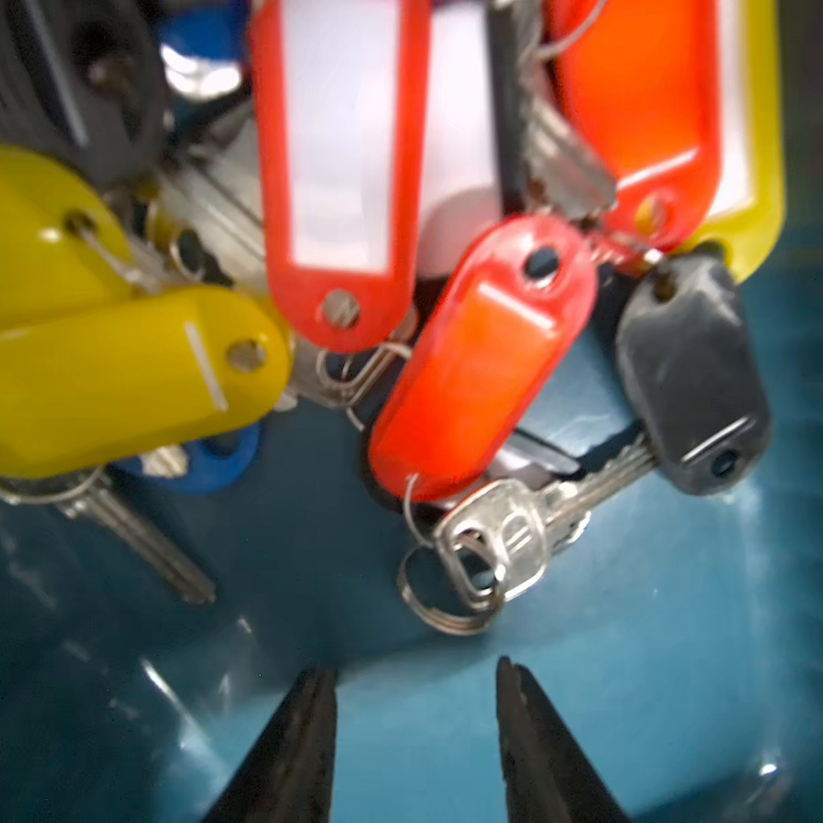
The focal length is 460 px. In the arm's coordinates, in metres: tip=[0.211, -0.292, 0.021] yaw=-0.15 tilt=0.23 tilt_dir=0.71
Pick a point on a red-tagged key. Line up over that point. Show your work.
Red-tagged key: pixel (511, 315)
Going straight down, the gripper lands at: (416, 664)
Gap right in the picture ≈ 0.011 m
Gap up in the picture ≈ 0.070 m
Picture right, in the arm's axes = (cos(yaw), sin(yaw)) = (cos(-0.15), sin(-0.15)) = (0.989, -0.149)
Picture up, in the arm's axes = (-sin(yaw), cos(yaw)) = (0.149, 0.989)
Move = gap right × picture right + gap up × picture up = 0.011 × (0.989, -0.149) + 0.070 × (0.149, 0.989) = (0.021, 0.068) m
Goal = tip + move = (0.211, -0.292) + (0.021, 0.068) = (0.232, -0.224) m
Distance to move = √(0.021² + 0.068²) = 0.071 m
Lined up before the move (within 0.02 m)? 0.071 ≥ 0.02, so no
